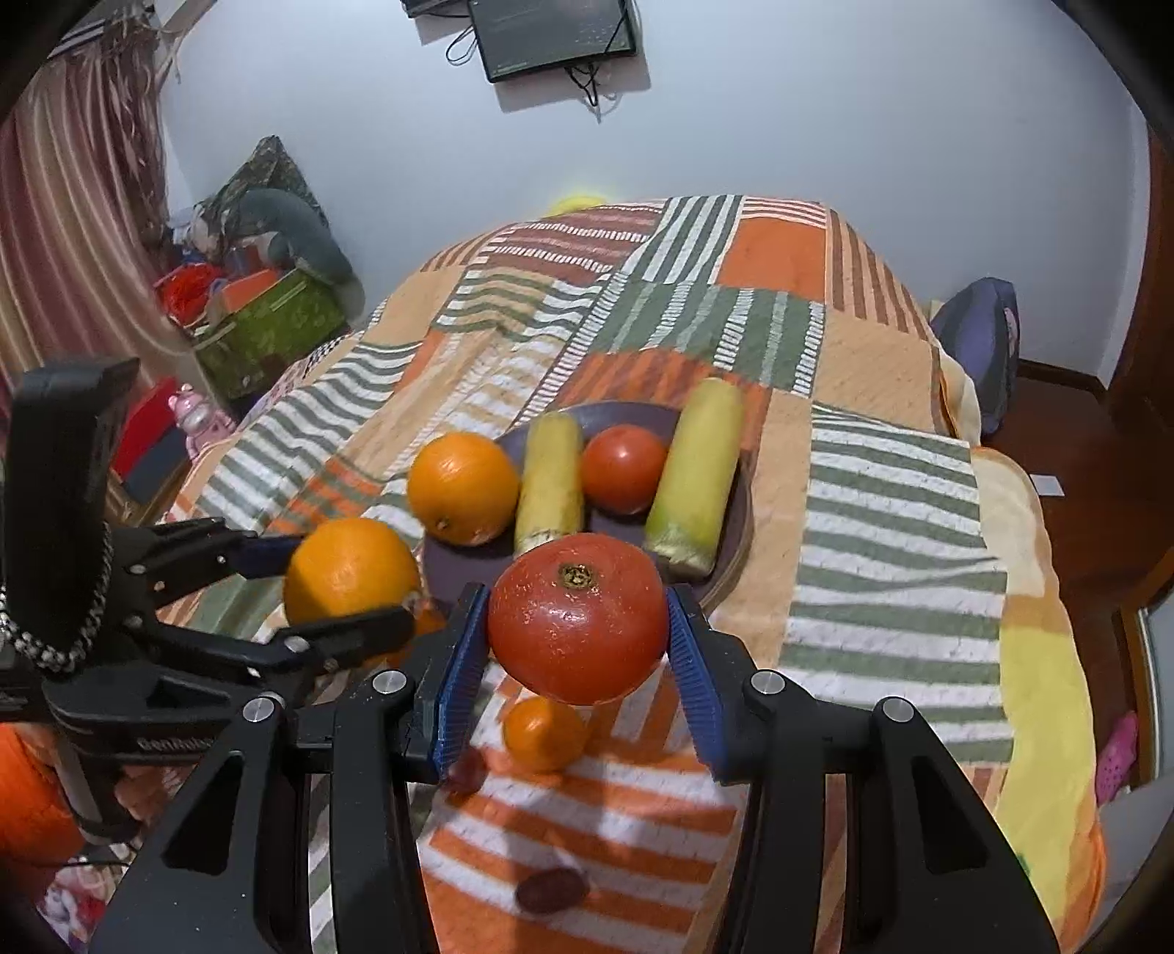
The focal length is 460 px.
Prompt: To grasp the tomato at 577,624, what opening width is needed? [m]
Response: 0.043 meters.

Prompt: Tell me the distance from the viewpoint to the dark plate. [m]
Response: 0.256 meters.

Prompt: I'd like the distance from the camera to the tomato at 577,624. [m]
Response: 0.096 meters.

